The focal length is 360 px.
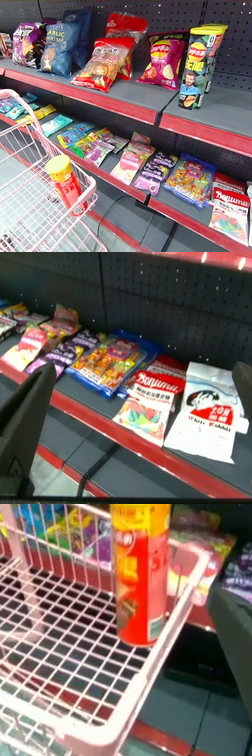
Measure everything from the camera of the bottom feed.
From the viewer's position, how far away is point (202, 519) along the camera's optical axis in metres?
0.92

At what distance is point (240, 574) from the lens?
79.5cm

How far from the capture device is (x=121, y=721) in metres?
0.31

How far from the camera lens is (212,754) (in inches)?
38.22

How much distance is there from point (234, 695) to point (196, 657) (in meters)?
0.14

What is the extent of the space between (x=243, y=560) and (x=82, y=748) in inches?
26.05

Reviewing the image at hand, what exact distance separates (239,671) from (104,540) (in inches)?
28.17

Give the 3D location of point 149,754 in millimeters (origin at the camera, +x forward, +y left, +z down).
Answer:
(1037, -57, 346)

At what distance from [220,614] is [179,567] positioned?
37.6 centimetres

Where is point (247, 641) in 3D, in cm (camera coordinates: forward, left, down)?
(11.4, -3.4, 0.3)

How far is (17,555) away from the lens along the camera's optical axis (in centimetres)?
64.4

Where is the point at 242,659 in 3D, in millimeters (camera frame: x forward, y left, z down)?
(118, -34, 9)

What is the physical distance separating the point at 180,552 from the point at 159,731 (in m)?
0.62

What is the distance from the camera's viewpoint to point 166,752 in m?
0.99

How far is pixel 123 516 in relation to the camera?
1.259ft

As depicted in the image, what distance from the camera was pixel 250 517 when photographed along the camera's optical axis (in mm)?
893

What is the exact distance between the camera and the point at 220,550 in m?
0.82

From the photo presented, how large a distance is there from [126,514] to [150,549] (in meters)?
0.05
